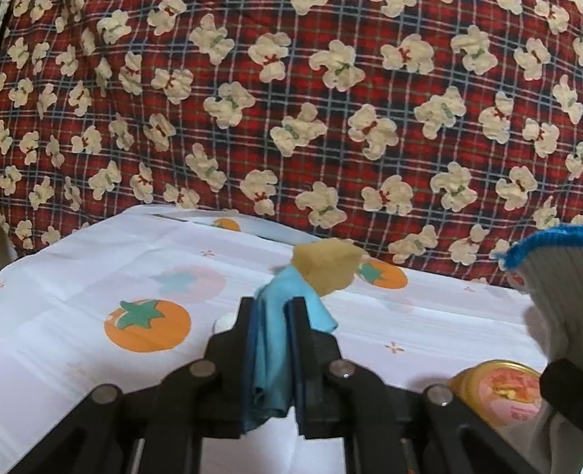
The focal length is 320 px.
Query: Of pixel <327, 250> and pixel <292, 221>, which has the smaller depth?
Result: pixel <327, 250>
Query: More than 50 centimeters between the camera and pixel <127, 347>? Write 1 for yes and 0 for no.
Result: 0
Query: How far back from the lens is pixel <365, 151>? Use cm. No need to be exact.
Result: 42 centimeters
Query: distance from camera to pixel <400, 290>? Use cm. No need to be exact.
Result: 42 centimeters
